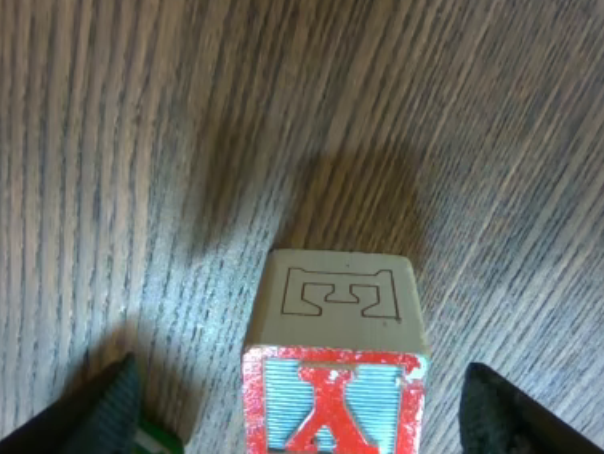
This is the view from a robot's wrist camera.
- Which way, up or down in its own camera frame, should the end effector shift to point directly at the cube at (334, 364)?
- Up.
